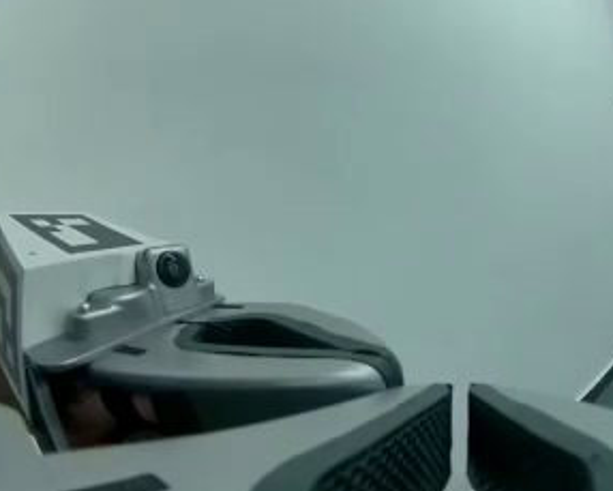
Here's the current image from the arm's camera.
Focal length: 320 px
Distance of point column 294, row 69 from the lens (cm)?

about 58.7 centimetres

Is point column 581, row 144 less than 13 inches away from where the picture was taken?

no

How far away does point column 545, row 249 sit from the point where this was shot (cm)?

about 75.9 centimetres

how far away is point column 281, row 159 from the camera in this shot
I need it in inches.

about 23.5 inches

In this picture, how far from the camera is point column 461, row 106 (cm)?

about 66.9 centimetres

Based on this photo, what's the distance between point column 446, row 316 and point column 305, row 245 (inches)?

about 14.3 inches

